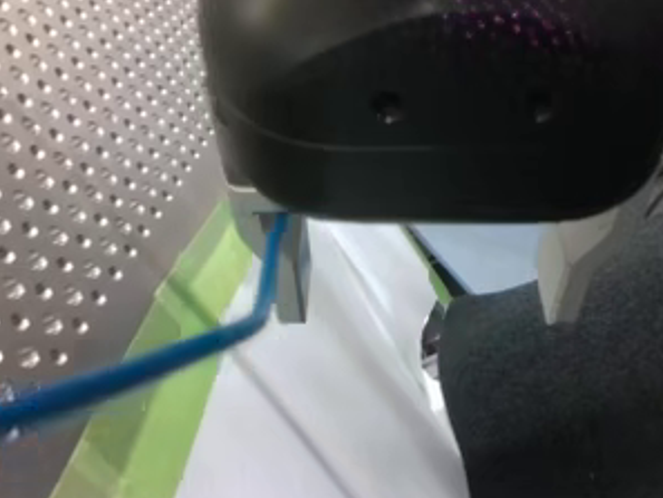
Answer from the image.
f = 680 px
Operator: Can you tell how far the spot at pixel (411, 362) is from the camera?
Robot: Roughly 66.8 centimeters from the viewpoint.
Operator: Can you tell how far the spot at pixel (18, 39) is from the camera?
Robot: Roughly 34.4 centimeters from the viewpoint.
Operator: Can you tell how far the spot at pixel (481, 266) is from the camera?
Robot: Roughly 93.1 centimeters from the viewpoint.
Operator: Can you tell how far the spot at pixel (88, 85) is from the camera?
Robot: Roughly 37.6 centimeters from the viewpoint.
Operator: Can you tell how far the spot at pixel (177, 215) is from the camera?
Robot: Roughly 39.1 centimeters from the viewpoint.
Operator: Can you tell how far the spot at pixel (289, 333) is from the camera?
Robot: Roughly 44.7 centimeters from the viewpoint.
